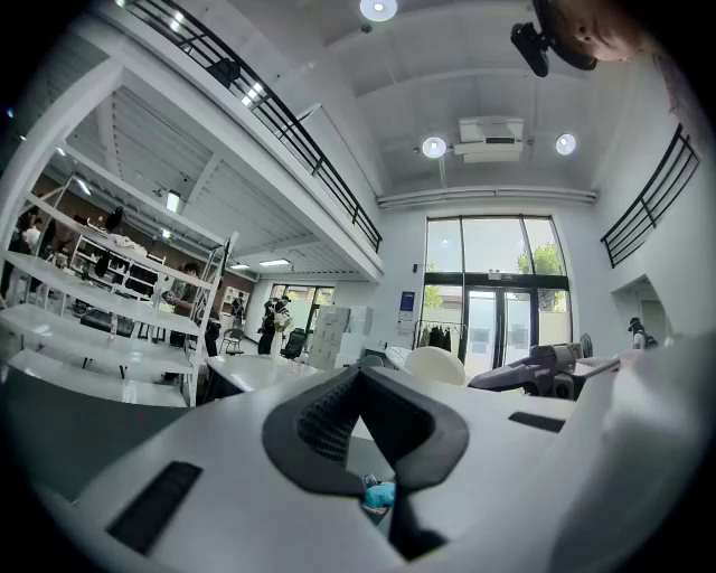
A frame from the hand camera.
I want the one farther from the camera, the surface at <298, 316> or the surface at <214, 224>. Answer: the surface at <298, 316>
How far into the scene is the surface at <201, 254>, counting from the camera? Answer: 456 centimeters
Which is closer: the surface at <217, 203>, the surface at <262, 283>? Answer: the surface at <217, 203>
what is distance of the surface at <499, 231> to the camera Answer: 341 centimeters
